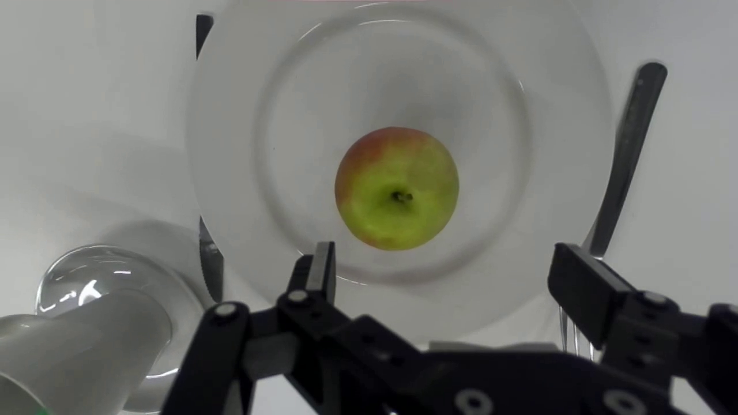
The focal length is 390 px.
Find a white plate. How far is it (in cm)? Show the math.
Location: (230, 115)
Edges: (191, 171), (609, 171)
Apparent span = 609 - 191 = 418 px
True span ≈ 26.7 cm
Depth = focal length · true span / apparent span = 390 · 26.7 / 418 = 24.9 cm
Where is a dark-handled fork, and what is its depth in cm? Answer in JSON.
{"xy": [629, 150], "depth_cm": 24.5}
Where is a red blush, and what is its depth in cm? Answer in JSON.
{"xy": [368, 150], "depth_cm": 19.9}
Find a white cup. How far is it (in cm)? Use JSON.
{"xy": [97, 340], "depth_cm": 24.5}
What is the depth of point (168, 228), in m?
0.299
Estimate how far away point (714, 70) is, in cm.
23.2
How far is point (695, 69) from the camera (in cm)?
23.3
